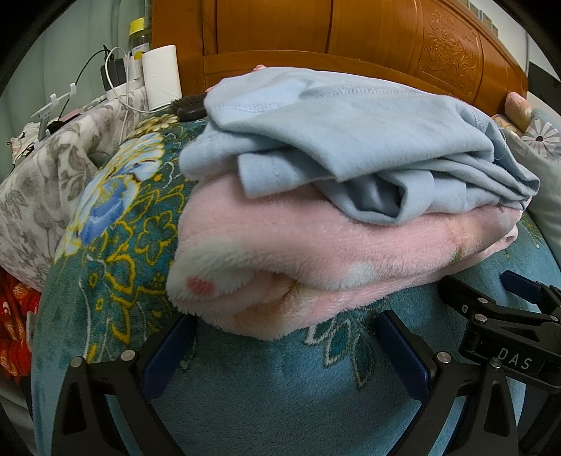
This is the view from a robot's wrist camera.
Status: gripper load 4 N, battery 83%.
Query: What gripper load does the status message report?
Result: The reported gripper load is 4 N.
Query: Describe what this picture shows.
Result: A black gripper is over a bed with a teal floral cover, where a light blue cloth lies folded on top of a fluffy pink one in front of a wooden headboard.
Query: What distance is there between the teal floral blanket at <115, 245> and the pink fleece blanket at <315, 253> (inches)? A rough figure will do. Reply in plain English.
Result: distance from the teal floral blanket at <115, 245> to the pink fleece blanket at <315, 253> is roughly 5in
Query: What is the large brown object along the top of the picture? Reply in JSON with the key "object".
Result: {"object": "wooden headboard"}
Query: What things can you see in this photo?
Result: I can see folded light blue and pink cloths, a teal floral bed cover, a wooden headboard, a white roll, a bottle, some cables and black gripper fingers.
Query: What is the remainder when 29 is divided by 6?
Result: The remainder is 5.
